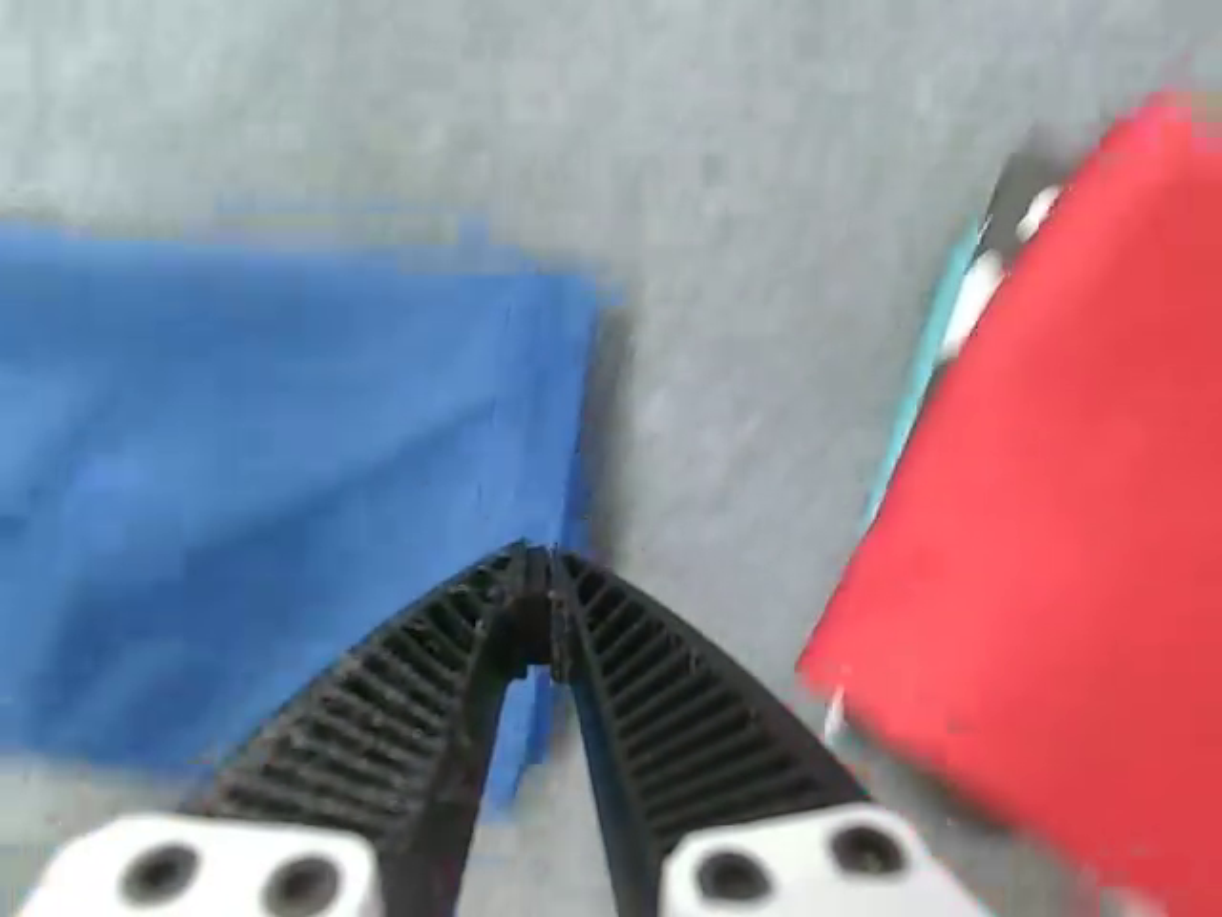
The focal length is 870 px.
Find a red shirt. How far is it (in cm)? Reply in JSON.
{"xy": [1070, 554], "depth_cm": 17.1}
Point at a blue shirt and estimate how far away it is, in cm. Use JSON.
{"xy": [270, 497], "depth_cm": 24.5}
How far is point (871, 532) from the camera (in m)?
0.186
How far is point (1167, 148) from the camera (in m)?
0.175
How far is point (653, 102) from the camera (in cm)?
22.5
